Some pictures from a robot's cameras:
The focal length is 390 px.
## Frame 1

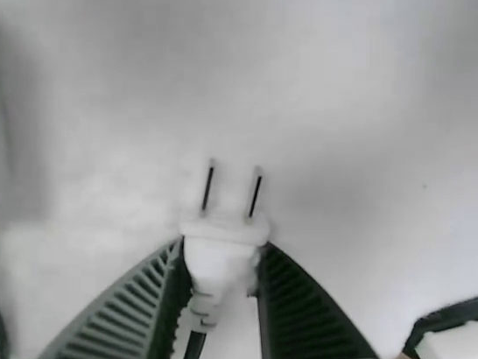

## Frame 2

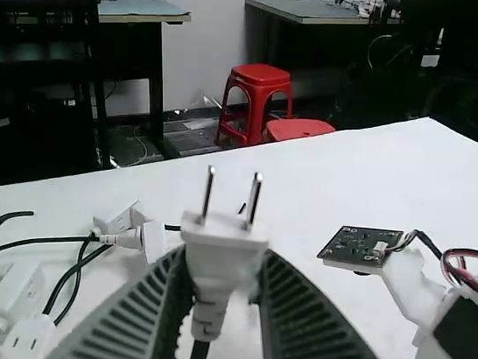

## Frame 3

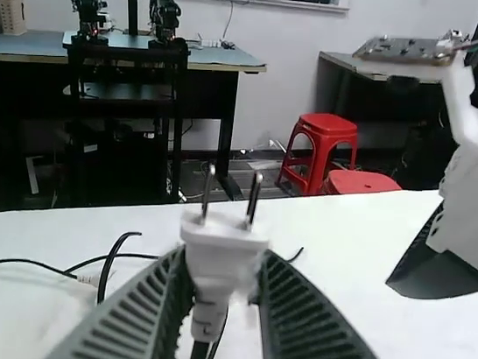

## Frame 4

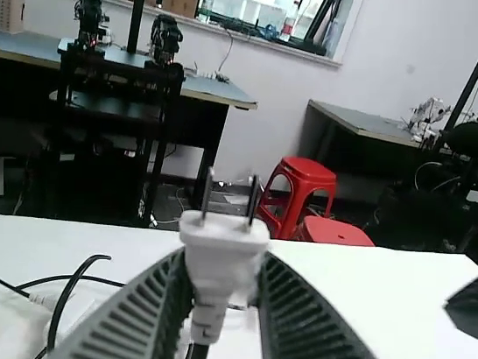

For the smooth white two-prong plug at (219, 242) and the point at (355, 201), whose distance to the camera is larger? The point at (355, 201)
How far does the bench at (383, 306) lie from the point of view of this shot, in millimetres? 534 millimeters
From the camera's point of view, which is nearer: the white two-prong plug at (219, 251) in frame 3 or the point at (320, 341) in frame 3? The point at (320, 341) in frame 3
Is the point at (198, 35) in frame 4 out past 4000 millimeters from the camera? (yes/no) No
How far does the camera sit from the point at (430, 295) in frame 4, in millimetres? 592 millimeters
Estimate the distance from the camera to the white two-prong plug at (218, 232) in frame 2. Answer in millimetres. 111 millimeters
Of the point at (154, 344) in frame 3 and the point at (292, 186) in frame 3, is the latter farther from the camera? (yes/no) Yes
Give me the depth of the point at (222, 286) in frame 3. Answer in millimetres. 116 millimeters
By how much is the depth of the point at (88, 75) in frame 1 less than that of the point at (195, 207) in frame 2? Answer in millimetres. 345 millimeters
